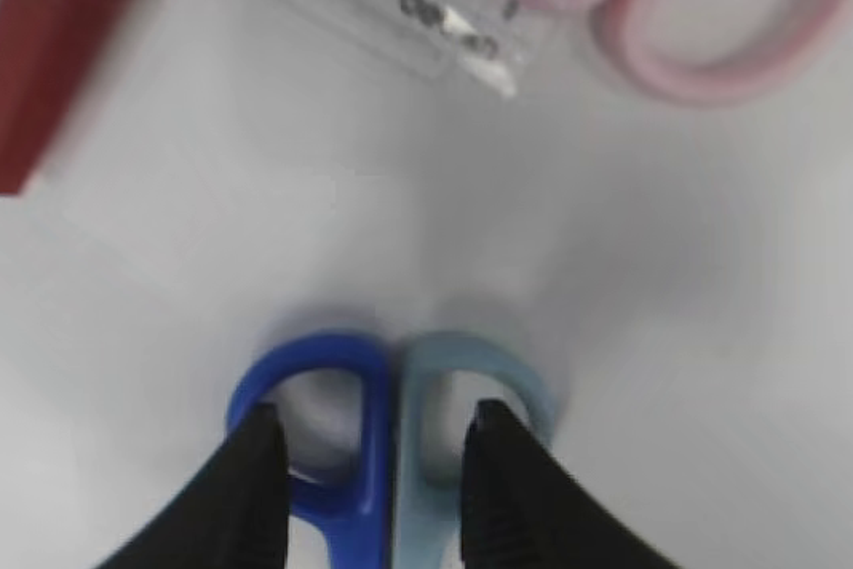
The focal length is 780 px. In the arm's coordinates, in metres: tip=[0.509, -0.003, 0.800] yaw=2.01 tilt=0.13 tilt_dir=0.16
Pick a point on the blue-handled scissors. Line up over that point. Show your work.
Blue-handled scissors: pixel (379, 453)
Spot straight below the gripper: (371, 412)
Error right in the picture ≈ 0.001 m
Error up in the picture ≈ -0.007 m
Picture right, in the arm's axes = (cos(yaw), sin(yaw)) = (cos(2.01), sin(2.01)) = (-0.425, 0.905)
Picture up, in the arm's axes = (-sin(yaw), cos(yaw)) = (-0.905, -0.425)
Move = error right × picture right + error up × picture up = 0.001 × (-0.425, 0.905) + (-0.007) × (-0.905, -0.425) = (0.006, 0.004) m
Goal = tip + move = (0.509, -0.003) + (0.006, 0.004) = (0.515, 0.001) m
Length of the move = √(0.006² + 0.004²) = 0.007 m
Lined up already (within 0.02 m)? 0.007 < 0.02, so yes
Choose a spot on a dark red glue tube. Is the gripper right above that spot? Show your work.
Dark red glue tube: pixel (32, 51)
Spot straight below the gripper: (371, 412)
Error right in the picture ≈ -0.040 m
Error up in the picture ≈ 0.058 m
Picture right, in the arm's axes = (cos(yaw), sin(yaw)) = (cos(2.01), sin(2.01)) = (-0.425, 0.905)
Picture up, in the arm's axes = (-sin(yaw), cos(yaw)) = (-0.905, -0.425)
Move = error right × picture right + error up × picture up = -0.040 × (-0.425, 0.905) + 0.058 × (-0.905, -0.425) = (-0.035, -0.061) m
Goal = tip + move = (0.509, -0.003) + (-0.035, -0.061) = (0.474, -0.064) m
Length of the move = √((-0.035)² + (-0.061)²) = 0.070 m
Lined up (within 0.02 m)? 0.070 ≥ 0.02, so no
